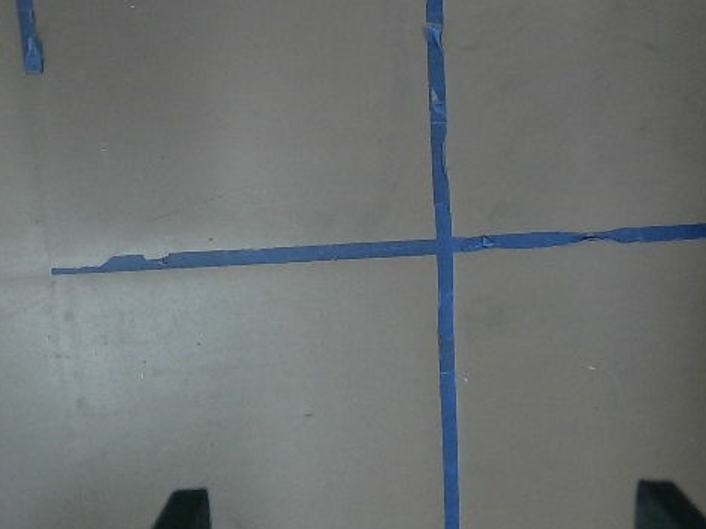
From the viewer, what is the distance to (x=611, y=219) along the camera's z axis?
43.2cm

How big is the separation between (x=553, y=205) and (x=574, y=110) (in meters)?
0.06

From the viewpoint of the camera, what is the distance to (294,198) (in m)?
0.43

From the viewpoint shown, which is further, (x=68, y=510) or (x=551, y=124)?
(x=68, y=510)

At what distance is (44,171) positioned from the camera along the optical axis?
0.43 meters

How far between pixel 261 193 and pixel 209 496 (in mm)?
211

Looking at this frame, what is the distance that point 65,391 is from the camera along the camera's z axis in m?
0.47

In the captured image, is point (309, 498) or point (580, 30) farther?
point (309, 498)

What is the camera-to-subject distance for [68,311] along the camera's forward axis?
1.489 feet

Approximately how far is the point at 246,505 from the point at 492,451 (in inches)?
6.75

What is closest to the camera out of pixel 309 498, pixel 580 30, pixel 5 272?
pixel 580 30

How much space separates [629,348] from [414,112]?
0.21 metres

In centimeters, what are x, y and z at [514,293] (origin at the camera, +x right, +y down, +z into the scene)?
(10.3, 1.8, 44.4)

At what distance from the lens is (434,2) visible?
0.41 m

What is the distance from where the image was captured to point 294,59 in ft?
1.36

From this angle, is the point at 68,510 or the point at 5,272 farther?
the point at 68,510

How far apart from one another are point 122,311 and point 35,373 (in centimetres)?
7.3

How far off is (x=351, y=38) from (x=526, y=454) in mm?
293

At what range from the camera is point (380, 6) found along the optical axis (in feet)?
1.34

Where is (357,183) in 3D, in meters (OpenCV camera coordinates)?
(0.003, -0.051, 0.431)

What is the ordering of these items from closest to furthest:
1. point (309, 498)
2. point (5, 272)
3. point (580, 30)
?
1. point (580, 30)
2. point (5, 272)
3. point (309, 498)

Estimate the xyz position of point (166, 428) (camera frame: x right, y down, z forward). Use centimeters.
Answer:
(-12.4, 10.9, 47.0)

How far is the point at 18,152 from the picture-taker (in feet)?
1.42
